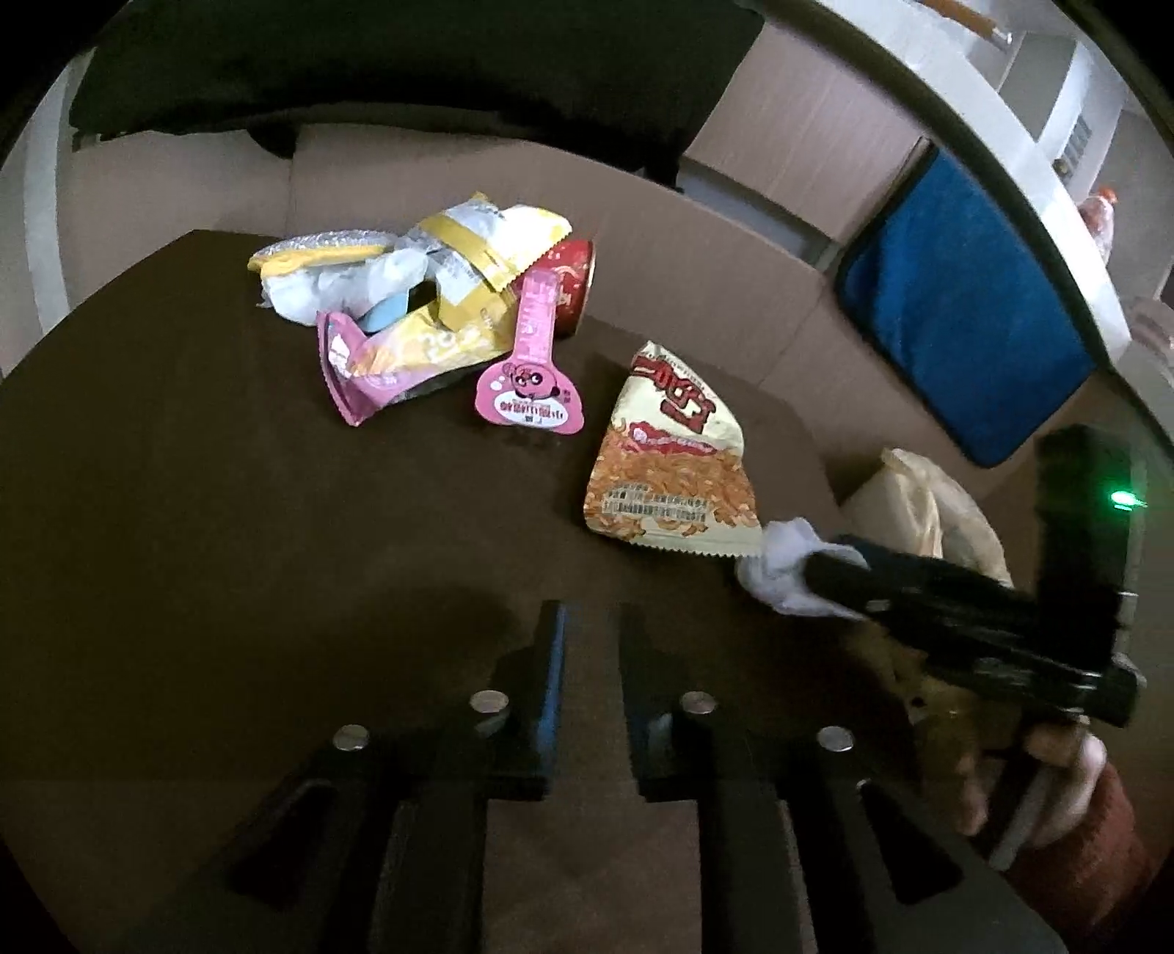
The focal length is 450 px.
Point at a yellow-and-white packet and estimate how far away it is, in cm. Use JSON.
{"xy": [456, 250], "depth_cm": 18.6}
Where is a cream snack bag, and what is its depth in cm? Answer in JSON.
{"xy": [668, 456], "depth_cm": 20.3}
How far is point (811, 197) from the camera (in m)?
0.242
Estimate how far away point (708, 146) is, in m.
0.227
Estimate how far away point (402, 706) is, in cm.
11.7
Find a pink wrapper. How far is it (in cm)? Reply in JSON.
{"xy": [525, 368], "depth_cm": 20.9}
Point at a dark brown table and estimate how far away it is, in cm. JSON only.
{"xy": [221, 514], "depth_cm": 12.5}
